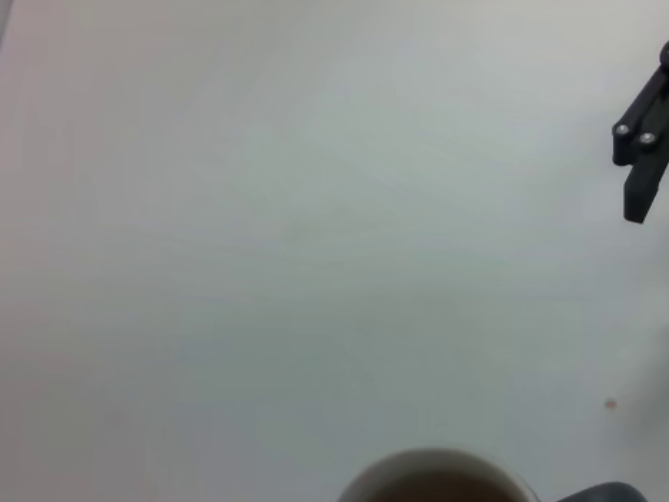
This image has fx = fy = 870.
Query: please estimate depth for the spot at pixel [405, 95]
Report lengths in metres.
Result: 0.544 meters
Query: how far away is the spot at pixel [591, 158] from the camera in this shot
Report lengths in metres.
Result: 0.475 meters
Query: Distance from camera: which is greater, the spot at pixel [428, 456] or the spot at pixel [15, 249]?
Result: the spot at pixel [15, 249]
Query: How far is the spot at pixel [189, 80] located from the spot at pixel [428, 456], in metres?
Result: 0.388 meters
